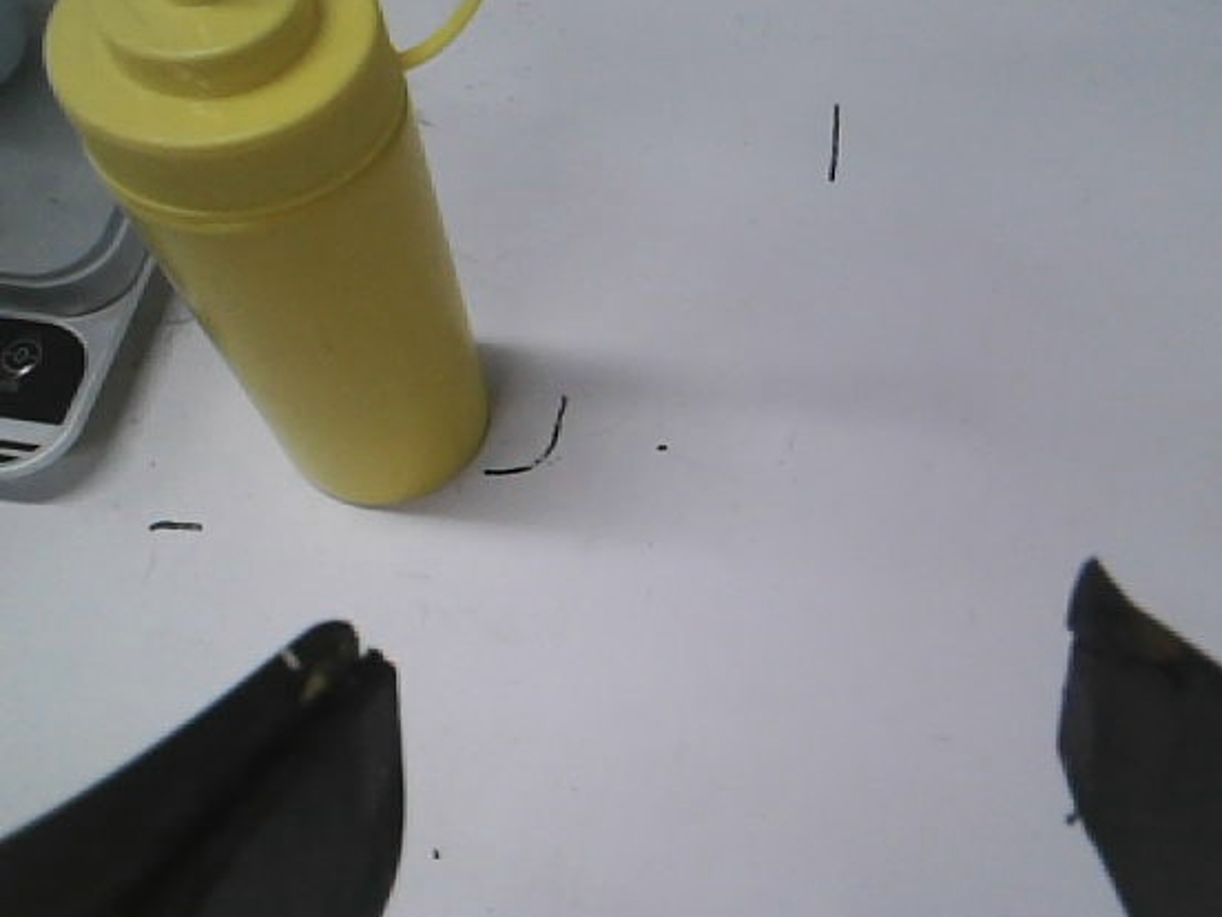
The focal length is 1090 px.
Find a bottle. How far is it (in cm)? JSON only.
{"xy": [224, 63], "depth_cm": 19.4}
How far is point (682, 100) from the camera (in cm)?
42.2
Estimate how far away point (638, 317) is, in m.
0.373
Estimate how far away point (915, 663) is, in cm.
32.0
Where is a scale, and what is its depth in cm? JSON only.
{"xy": [76, 269], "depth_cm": 33.1}
